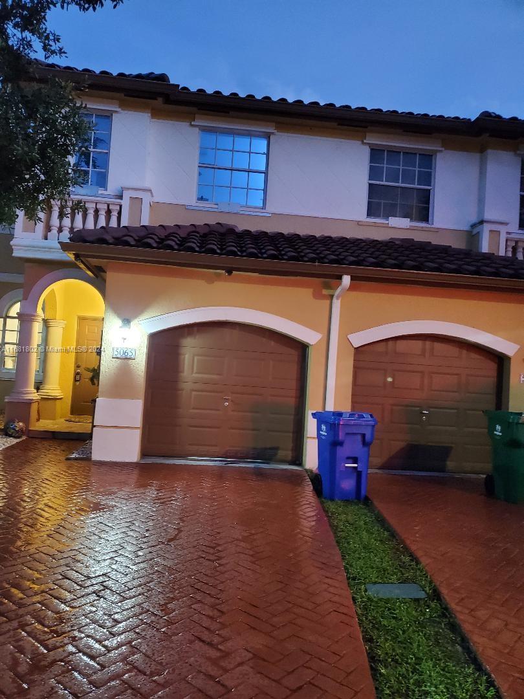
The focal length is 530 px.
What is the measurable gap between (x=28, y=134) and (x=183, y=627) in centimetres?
498

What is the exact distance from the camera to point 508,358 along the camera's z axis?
9.35 meters

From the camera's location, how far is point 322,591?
4.48 meters

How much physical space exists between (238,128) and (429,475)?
8.29 m

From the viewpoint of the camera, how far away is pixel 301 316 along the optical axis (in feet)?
30.0

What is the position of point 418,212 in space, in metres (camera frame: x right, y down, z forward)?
(3.62, -3.17, 12.27)

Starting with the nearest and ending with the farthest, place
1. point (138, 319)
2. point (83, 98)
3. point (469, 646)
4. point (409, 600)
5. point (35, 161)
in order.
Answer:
1. point (469, 646)
2. point (409, 600)
3. point (35, 161)
4. point (138, 319)
5. point (83, 98)

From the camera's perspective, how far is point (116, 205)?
10.9 metres

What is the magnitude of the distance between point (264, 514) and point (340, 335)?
3.79 m

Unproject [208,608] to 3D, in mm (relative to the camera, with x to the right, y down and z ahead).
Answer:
(-406, 1971, 4027)

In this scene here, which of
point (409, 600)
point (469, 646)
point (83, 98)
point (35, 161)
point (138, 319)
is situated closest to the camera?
point (469, 646)

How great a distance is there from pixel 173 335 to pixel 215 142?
5182 millimetres

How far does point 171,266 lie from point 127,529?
4.63 m

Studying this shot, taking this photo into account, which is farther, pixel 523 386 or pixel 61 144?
pixel 523 386

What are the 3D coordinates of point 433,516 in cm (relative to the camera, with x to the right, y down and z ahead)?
(216, 209, 665)

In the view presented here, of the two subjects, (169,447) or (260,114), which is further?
(260,114)

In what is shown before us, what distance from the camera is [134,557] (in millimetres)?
4883

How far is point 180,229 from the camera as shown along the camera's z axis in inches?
407

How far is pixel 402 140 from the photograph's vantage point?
39.6 feet

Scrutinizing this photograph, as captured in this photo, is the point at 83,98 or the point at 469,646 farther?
the point at 83,98

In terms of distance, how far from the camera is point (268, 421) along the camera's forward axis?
9.26 metres

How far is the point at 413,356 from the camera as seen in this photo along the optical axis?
31.0ft

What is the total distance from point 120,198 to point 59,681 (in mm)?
9729
